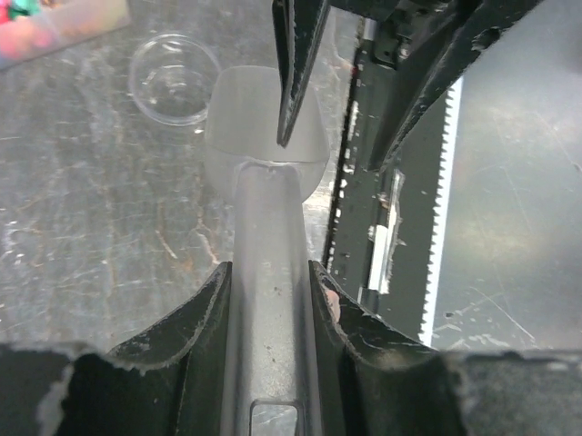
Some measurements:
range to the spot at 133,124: 38.7 cm.
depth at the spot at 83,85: 38.0 cm.
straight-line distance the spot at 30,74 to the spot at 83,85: 4.9 cm.
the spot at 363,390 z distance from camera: 4.8 cm.
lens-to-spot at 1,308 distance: 34.3 cm.
